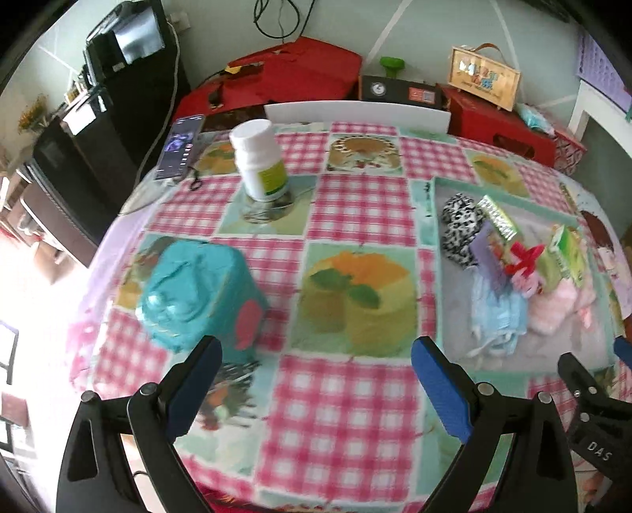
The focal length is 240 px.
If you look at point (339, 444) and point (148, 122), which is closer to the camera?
point (339, 444)

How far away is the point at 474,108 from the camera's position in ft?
1.26

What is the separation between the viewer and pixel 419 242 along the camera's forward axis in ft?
0.81

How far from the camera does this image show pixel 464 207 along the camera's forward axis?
0.717 feet

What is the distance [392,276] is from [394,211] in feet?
0.30

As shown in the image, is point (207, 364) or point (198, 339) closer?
point (207, 364)

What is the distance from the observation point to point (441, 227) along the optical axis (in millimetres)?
252

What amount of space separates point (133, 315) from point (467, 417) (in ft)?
1.06

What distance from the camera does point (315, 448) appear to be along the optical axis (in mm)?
154

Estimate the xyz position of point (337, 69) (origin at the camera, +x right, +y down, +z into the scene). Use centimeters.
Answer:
(5.0, -44.4, 39.4)

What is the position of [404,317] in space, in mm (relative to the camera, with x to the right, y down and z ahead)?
(81, 42, 208)

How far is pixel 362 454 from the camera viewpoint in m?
0.15

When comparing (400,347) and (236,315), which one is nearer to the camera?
(236,315)

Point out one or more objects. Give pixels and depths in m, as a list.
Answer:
- white pill bottle [261,158]: 0.251 m
- phone [180,146]: 0.377 m
- tray [435,221]: 0.222 m
- teal soft pack [198,296]: 0.142 m

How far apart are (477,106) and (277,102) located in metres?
0.49

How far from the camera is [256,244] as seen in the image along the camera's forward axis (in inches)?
10.65

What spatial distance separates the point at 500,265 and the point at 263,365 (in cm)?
24.0

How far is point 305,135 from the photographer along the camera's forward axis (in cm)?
38.6
